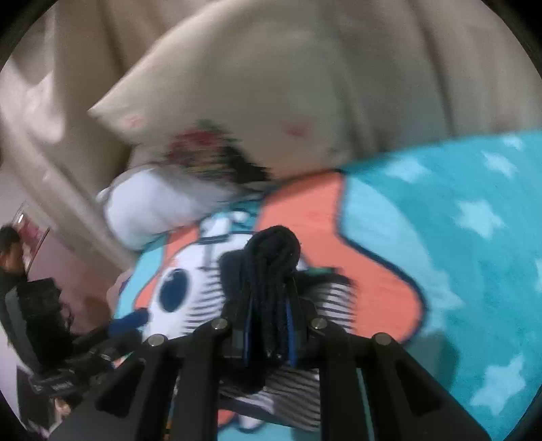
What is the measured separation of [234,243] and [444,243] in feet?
0.92

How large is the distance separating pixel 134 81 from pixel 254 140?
7.49 inches

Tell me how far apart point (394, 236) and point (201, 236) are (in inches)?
13.21

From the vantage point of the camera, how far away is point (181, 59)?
0.483ft

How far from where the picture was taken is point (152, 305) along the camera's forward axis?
1.124 feet

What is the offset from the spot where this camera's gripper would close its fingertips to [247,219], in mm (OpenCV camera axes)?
(-36, -51, 207)

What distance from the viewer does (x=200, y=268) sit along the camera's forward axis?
334 millimetres

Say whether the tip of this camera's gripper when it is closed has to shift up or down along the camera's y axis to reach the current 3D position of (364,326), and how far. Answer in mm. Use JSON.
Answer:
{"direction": "down", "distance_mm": 48}

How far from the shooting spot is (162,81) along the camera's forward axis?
0.558 ft

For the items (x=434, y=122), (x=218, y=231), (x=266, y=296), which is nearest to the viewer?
(x=266, y=296)

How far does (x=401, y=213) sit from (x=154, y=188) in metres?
0.41

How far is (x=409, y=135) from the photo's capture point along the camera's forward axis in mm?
234

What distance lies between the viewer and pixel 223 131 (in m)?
0.23

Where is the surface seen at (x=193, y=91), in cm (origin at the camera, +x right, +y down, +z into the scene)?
(-8.1, -14.7, 17.8)

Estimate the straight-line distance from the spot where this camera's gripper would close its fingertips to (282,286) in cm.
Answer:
2.9

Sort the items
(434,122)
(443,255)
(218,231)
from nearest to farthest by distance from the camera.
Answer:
(443,255)
(434,122)
(218,231)

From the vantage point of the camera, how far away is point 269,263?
10.9cm

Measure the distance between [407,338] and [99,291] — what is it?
2075 mm

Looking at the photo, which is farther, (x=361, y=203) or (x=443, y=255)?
(x=361, y=203)

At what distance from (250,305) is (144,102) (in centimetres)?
27.1

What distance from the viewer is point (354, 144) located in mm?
278

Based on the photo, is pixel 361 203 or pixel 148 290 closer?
pixel 361 203

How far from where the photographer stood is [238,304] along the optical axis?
89mm

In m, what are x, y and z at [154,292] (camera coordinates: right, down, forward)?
(-0.235, 0.132, 0.366)

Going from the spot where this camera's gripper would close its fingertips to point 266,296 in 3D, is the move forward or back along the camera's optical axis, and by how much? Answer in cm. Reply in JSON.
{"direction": "back", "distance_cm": 3.2}

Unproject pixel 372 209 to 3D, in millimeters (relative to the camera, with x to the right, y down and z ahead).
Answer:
(119, -22, 220)

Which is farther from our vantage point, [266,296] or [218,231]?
[218,231]
